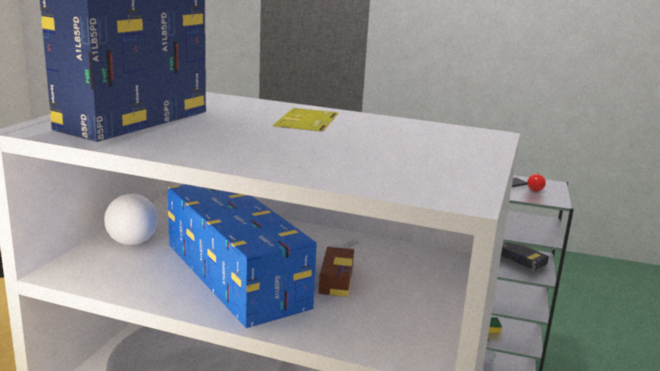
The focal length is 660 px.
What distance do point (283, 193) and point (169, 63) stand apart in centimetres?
22.1

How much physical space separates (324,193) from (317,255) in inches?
9.45

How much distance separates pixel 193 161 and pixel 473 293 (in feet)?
0.83

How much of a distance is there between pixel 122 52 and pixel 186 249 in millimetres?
213

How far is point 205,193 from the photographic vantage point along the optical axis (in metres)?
0.70

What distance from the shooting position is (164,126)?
25.71 inches

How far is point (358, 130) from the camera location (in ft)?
2.23

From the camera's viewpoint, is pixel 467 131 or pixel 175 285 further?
pixel 467 131

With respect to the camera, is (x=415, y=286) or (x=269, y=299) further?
(x=415, y=286)

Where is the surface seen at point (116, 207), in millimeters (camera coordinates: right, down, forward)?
(-230, 24, 708)

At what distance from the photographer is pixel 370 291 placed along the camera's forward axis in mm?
665

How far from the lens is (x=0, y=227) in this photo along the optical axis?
63.0 cm

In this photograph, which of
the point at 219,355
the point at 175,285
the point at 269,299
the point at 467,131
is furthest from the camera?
the point at 219,355

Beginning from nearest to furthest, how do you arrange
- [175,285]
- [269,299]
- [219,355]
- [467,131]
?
1. [269,299]
2. [175,285]
3. [467,131]
4. [219,355]

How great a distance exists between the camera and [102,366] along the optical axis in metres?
0.76

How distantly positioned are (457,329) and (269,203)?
1.034ft

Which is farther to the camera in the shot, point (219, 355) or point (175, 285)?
point (219, 355)

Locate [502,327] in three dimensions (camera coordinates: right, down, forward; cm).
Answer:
(70.4, 58.1, 267.8)

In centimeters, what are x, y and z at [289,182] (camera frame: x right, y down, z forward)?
(-3.2, -0.2, 52.0)

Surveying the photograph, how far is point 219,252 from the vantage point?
24.20 inches

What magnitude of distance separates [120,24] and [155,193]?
0.32 m

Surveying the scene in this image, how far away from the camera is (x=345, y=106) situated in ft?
8.95

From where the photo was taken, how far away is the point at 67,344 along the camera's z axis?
73.7 centimetres
